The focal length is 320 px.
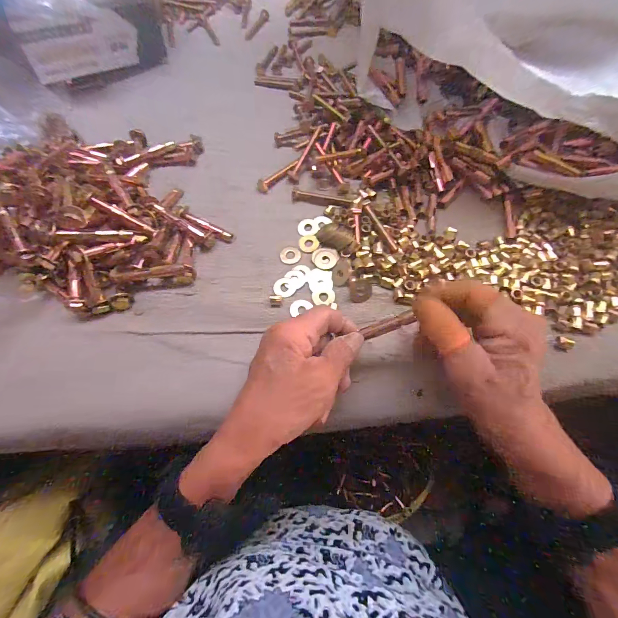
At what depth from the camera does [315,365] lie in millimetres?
213

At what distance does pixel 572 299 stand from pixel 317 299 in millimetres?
222

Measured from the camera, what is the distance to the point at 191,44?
1.525 feet

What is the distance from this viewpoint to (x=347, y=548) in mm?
277

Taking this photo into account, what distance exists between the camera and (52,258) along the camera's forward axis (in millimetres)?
276

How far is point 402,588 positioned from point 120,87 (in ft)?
2.015

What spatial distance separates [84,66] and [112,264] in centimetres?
28.8

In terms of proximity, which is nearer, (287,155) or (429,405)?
(429,405)

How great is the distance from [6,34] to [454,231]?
1.698ft

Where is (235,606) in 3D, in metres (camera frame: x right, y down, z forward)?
(-0.043, 0.175, 0.191)

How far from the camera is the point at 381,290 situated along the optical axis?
29.6cm

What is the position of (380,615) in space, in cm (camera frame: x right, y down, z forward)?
(4.6, 19.8, 20.9)

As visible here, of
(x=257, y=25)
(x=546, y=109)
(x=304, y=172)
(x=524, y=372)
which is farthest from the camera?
(x=257, y=25)

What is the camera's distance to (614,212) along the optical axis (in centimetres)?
31.6

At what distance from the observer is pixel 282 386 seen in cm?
20.2

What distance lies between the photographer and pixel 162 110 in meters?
0.409

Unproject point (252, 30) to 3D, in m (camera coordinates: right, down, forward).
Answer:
(-0.084, -0.410, 0.478)

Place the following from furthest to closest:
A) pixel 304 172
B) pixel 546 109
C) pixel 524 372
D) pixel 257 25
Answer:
1. pixel 257 25
2. pixel 304 172
3. pixel 546 109
4. pixel 524 372

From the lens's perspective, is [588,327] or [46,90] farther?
[46,90]

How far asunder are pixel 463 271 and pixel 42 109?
50.0 cm

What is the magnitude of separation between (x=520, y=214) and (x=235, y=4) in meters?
0.521

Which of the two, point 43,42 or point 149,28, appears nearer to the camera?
point 43,42

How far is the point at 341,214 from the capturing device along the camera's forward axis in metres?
0.335
